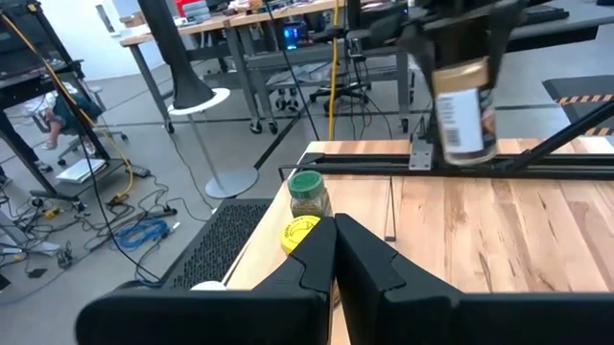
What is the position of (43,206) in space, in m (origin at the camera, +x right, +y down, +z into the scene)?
(-2.258, 0.260, 2.608)

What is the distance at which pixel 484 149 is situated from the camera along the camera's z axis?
13.63 inches

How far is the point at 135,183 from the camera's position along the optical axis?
8.723 feet

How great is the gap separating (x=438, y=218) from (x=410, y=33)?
1.349ft

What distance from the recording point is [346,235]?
88 millimetres

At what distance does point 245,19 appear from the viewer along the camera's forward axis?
2.351 metres

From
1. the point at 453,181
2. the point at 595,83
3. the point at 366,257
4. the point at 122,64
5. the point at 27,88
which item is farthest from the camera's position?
the point at 122,64

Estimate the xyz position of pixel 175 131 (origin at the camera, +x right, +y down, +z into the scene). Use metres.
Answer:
(-1.523, -0.500, 3.506)

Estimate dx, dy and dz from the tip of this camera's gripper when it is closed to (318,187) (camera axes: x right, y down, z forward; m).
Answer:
(0.001, -0.005, 0.271)

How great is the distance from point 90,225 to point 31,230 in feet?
1.830

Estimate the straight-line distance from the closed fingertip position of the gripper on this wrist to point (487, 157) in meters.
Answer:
0.310

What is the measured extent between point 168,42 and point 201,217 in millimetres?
1081

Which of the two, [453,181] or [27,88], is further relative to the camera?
[27,88]

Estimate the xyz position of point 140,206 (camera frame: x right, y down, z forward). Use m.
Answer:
(-1.273, 0.231, 2.325)

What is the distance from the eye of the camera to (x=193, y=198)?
227.4cm

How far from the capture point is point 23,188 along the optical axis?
9.340 ft

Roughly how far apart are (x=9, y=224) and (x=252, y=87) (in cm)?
205.4

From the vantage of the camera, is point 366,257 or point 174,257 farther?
point 174,257

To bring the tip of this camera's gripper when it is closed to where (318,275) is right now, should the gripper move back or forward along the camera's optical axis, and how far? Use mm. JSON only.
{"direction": "back", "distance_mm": 46}

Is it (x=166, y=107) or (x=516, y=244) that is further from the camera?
(x=166, y=107)

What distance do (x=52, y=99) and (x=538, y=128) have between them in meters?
4.025

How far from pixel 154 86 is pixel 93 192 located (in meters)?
1.277

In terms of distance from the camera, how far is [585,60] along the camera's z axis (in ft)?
9.574

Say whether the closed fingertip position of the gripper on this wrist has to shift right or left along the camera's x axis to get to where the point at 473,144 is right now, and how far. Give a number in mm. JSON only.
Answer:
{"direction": "right", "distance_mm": 175}

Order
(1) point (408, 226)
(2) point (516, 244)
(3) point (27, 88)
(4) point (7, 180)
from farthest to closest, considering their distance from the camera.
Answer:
(4) point (7, 180)
(3) point (27, 88)
(1) point (408, 226)
(2) point (516, 244)

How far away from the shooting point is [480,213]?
0.628m

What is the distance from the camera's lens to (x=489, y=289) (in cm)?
49.0
